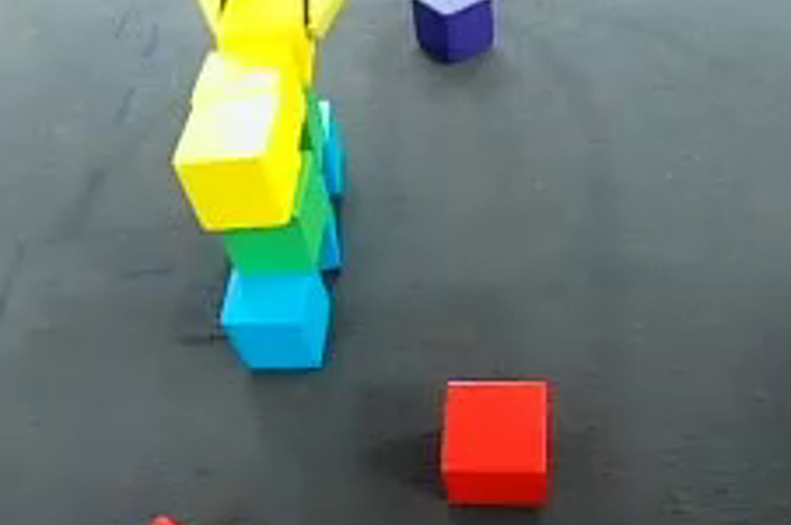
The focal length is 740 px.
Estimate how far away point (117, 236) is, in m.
0.307
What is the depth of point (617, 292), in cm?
28.1
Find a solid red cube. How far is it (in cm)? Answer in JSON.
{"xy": [495, 418], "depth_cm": 22.0}
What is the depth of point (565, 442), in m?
0.244
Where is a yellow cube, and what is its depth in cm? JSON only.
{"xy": [246, 120], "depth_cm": 21.4}
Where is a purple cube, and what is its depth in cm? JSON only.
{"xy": [449, 8], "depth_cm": 35.4}
